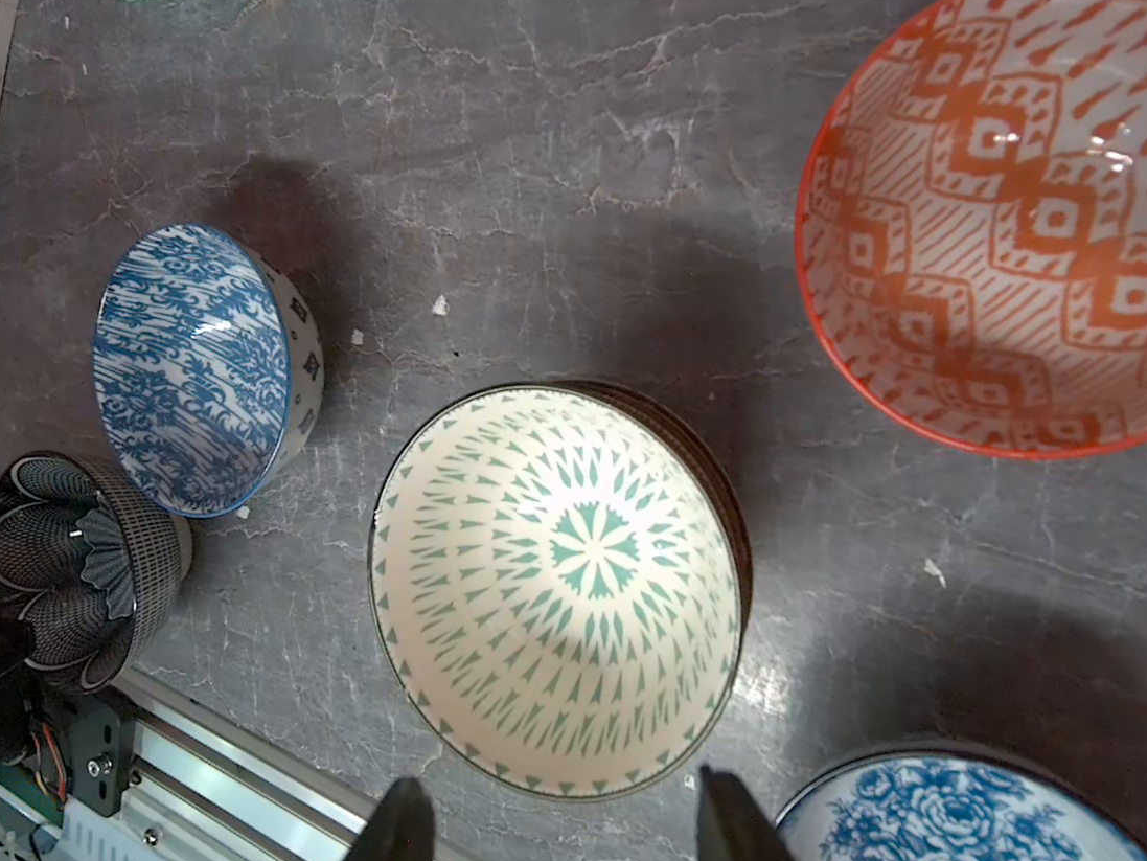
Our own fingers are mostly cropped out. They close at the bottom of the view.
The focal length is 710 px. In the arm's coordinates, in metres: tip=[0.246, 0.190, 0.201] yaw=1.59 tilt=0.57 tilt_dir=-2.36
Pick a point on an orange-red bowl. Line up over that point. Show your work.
Orange-red bowl: at (1074, 205)
Going straight down, the gripper lands at: (718, 594)
Error right in the picture ≈ 0.091 m
Error up in the picture ≈ 0.104 m
Picture right, in the arm's axes = (cos(yaw), sin(yaw)) = (cos(1.59), sin(1.59)) = (-0.019, 1.000)
Picture up, in the arm's axes = (-sin(yaw), cos(yaw)) = (-1.000, -0.019)
Move = error right · picture right + error up · picture up = 0.091 · (-0.019, 1.000) + 0.104 · (-1.000, -0.019) = (-0.106, 0.089) m
Target = tip + move = (0.246, 0.190) + (-0.106, 0.089) = (0.140, 0.279) m
Length of the move = √((-0.106)² + 0.089²) = 0.138 m
Lined up before the move (within 0.02 m)? 0.138 ≥ 0.02, so no
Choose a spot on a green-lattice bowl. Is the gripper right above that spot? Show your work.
Green-lattice bowl: at (556, 587)
Going straight down, the gripper lands at: (718, 594)
Error right in the picture ≈ -0.066 m
Error up in the picture ≈ -0.017 m
Picture right, in the arm's axes = (cos(yaw), sin(yaw)) = (cos(1.59), sin(1.59)) = (-0.019, 1.000)
Picture up, in the arm's axes = (-sin(yaw), cos(yaw)) = (-1.000, -0.019)
Move = error right · picture right + error up · picture up = -0.066 · (-0.019, 1.000) + (-0.017) · (-1.000, -0.019) = (0.018, -0.066) m
Target = tip + move = (0.246, 0.190) + (0.018, -0.066) = (0.264, 0.124) m
Length of the move = √(0.018² + (-0.066)²) = 0.068 m
Lined up (within 0.02 m)? 0.068 ≥ 0.02, so no
